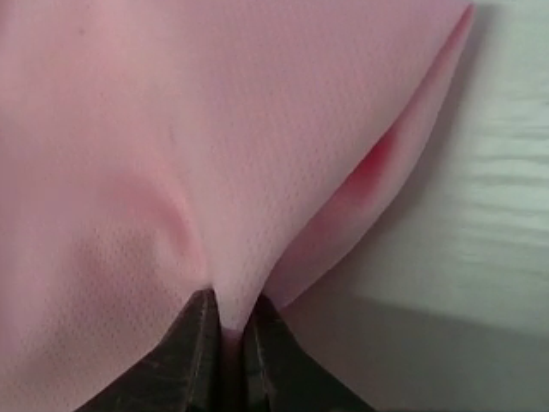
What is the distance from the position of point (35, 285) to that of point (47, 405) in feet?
0.091

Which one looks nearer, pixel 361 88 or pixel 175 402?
pixel 175 402

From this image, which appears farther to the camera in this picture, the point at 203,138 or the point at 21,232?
the point at 21,232

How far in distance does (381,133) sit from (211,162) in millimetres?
34

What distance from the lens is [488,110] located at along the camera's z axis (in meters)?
0.130

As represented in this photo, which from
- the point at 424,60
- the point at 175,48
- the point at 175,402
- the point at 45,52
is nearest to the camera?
the point at 175,402

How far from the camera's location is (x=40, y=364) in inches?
5.96

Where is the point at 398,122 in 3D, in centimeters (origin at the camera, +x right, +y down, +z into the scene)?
(2.3, -1.5, 12.8)

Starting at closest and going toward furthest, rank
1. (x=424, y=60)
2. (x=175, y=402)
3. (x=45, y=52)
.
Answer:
(x=175, y=402) < (x=424, y=60) < (x=45, y=52)

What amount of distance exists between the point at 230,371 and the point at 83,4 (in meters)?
0.097

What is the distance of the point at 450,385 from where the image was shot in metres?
0.136

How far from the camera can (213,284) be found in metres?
0.132

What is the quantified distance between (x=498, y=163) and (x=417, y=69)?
23mm

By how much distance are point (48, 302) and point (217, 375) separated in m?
0.059

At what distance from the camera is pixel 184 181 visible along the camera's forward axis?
14.5 cm

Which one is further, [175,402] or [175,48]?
[175,48]

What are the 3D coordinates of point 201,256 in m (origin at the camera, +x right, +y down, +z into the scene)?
(-0.016, 0.011, 0.144)

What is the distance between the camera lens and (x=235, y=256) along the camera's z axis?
0.128 metres

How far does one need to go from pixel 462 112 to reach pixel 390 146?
0.016m

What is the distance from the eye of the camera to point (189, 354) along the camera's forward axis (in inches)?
4.01

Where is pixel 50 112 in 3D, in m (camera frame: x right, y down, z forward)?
(-0.057, -0.024, 0.167)

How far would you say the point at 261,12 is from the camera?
14.0 centimetres

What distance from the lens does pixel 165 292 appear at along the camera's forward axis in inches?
5.86
